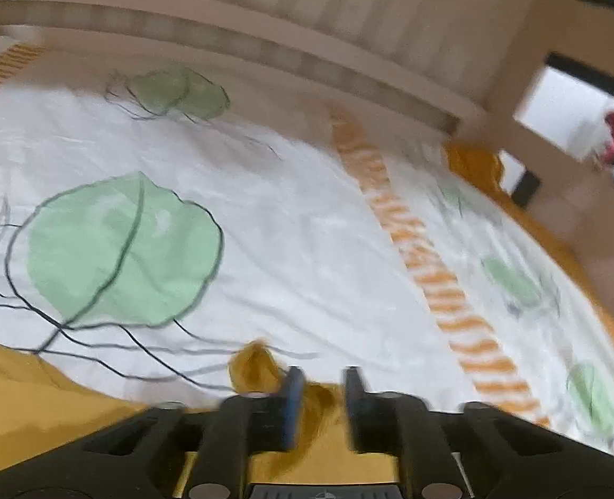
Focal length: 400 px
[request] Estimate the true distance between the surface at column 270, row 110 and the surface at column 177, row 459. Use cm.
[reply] 87.0 cm
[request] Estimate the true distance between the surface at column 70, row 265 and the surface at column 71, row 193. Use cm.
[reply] 13.0 cm
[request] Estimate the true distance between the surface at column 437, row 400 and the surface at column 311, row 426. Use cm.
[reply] 14.5 cm
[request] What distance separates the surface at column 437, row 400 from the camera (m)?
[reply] 0.337 m
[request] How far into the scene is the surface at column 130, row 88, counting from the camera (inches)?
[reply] 27.7 in
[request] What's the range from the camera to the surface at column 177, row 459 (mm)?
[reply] 75 mm
